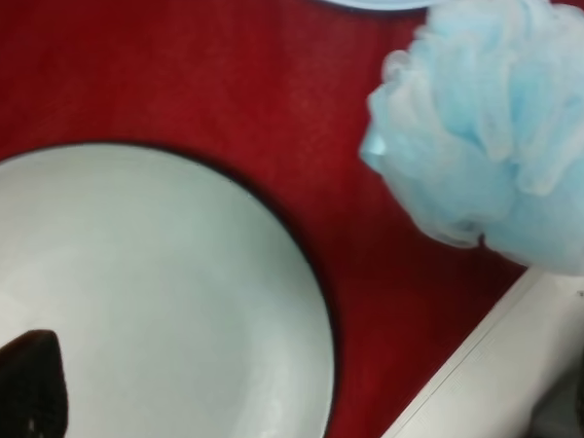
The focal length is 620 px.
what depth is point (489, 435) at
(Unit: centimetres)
In camera coordinates, point (489, 435) has a depth of 52.6 centimetres.

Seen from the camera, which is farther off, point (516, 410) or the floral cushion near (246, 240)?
This photo doesn't show any floral cushion.

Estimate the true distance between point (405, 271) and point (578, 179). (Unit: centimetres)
Measured in 3D, the distance from point (405, 271) to point (578, 179) is 11.8 centimetres.

